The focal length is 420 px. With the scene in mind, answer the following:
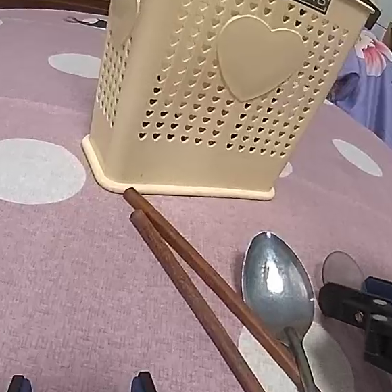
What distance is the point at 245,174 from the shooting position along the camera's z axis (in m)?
0.272

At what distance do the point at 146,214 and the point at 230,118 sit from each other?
73mm

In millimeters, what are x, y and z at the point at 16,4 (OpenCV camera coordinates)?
(-273, -339, 604)

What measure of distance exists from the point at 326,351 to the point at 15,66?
1.111ft

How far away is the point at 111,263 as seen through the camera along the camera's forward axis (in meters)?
0.191

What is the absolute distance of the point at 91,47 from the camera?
446 millimetres

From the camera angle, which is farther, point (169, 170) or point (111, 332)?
point (169, 170)

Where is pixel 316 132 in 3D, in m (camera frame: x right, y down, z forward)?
(0.144, -0.078, 0.472)

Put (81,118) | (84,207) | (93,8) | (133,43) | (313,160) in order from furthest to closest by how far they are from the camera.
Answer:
1. (93,8)
2. (313,160)
3. (81,118)
4. (84,207)
5. (133,43)

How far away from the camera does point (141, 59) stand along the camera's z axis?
0.194m

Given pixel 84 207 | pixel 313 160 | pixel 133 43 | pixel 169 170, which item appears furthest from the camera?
pixel 313 160

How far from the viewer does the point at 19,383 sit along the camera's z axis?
92 mm

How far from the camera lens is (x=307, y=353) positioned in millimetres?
192

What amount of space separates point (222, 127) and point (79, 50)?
10.22 inches

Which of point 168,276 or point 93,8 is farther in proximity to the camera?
point 93,8

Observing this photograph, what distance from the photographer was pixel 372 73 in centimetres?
74.1

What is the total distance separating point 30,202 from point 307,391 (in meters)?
0.166

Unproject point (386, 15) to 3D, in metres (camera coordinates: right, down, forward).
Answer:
(0.647, -0.597, 1.152)

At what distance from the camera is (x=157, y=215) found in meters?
0.224

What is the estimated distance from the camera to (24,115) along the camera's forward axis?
10.82 inches

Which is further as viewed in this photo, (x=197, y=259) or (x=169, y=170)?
(x=169, y=170)

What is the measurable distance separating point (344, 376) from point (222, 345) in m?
0.073

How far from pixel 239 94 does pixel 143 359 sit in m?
0.147
